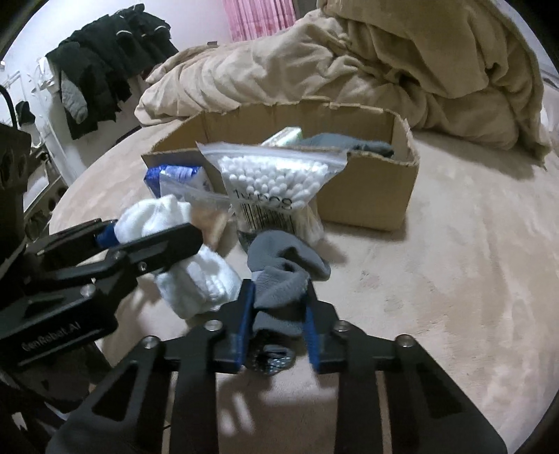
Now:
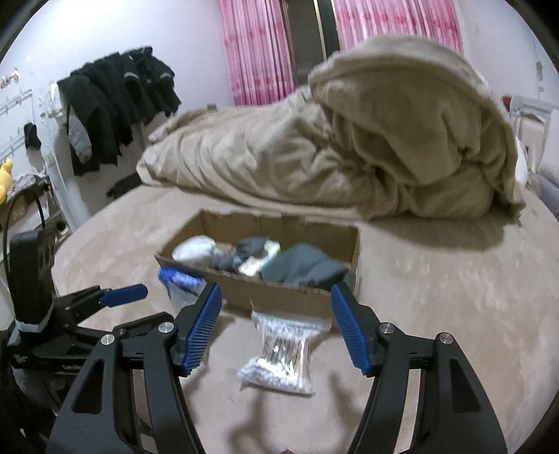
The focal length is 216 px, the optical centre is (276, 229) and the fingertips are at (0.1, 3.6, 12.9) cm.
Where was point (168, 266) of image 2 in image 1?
[157, 163]
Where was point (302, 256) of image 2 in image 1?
[331, 139]
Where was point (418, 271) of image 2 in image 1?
[462, 180]
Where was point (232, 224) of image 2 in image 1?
[239, 121]
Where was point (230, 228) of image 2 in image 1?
[237, 127]
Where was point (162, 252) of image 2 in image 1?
[152, 150]
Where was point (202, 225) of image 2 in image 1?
[204, 131]
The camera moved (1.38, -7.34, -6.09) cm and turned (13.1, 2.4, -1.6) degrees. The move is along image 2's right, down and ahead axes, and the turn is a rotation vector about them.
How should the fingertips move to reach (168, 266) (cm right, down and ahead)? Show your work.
In image 1: (157, 163)
Lens distortion: too large to triangulate
Depth by eye ≈ 24.7 cm
Right of the camera ≈ -13.7 cm
Down from the camera ≈ 4.7 cm
Offset = (right, down, depth) - fingertips = (-13.7, 4.7, 24.7) - (0.1, 3.6, 12.9) = (-13.8, 1.1, 11.8) cm
Between the fingers? no
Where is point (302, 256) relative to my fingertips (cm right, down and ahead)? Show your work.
In image 1: (331, 139)
Lens distortion: too large to triangulate
Depth by eye ≈ 26.9 cm
Right of the camera = (x - centre x) × depth / focal length = (302 - 276) × 26.9 / 216 = 3.2 cm
Down from the camera = (y - centre y) × depth / focal length = (256 - 229) × 26.9 / 216 = 3.4 cm
Offset = (right, down, depth) - fingertips = (3.2, 3.4, 26.9) - (0.1, 3.6, 12.9) = (3.1, -0.2, 14.0) cm
Between the fingers? no
